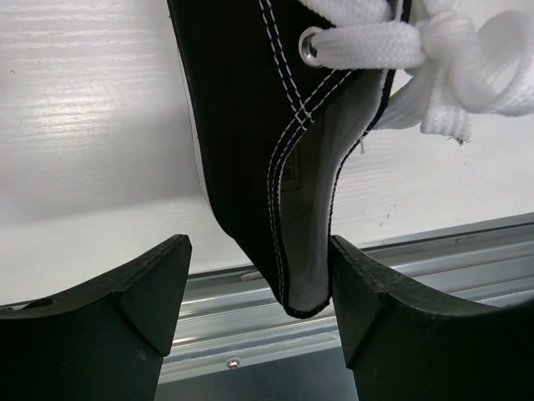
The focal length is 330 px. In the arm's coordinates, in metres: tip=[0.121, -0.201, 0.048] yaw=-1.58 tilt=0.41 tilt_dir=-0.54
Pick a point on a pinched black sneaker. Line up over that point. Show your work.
Pinched black sneaker: at (289, 77)
Spot straight below the gripper: (256, 240)
Error right in the image ≈ 0.008 m
Error up in the image ≈ 0.074 m
Image right, in the arm's axes = (cos(yaw), sin(yaw)) = (cos(-1.58), sin(-1.58)) = (-0.009, -1.000)
Image up, in the arm's axes = (-sin(yaw), cos(yaw)) = (1.000, -0.009)
Move = error right × image right + error up × image up = 0.008 × (-0.009, -1.000) + 0.074 × (1.000, -0.009) = (0.074, -0.009) m
New position = tip + move = (0.121, -0.201) + (0.074, -0.009) = (0.195, -0.210) m
Length of the move = √(0.074² + (-0.009)²) = 0.075 m
Lined up before moving (within 0.02 m)? 0.075 ≥ 0.02, so no
